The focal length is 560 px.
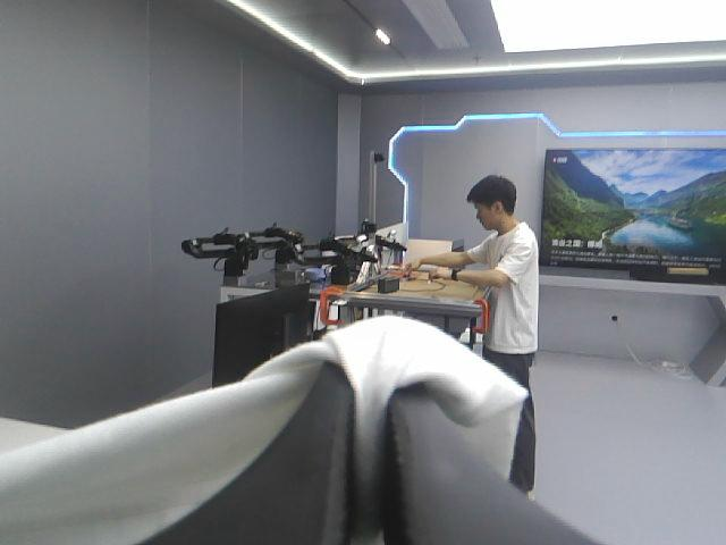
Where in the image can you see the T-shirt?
[171, 455]

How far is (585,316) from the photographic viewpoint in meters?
4.918

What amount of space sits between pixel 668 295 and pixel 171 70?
4.151m

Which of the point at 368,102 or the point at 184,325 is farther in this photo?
the point at 368,102

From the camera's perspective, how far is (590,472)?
2.953 metres

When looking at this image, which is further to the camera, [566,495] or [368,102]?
[368,102]

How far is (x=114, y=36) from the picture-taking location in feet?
9.329

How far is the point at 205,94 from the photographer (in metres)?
3.604

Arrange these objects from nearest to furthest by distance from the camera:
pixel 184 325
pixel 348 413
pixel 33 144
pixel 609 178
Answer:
pixel 348 413, pixel 33 144, pixel 184 325, pixel 609 178

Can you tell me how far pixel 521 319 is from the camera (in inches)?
96.62

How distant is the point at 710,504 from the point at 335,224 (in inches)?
156.13

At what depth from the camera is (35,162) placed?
2.463m

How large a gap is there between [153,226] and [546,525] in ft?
11.112

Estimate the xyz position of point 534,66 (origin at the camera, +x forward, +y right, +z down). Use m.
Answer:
(4.915, 1.503, -1.562)

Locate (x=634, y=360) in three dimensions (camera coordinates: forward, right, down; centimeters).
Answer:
(482.2, 232.3, 97.8)

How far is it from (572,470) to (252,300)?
1986 mm

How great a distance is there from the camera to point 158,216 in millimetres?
3257

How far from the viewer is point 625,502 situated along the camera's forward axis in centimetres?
268.6
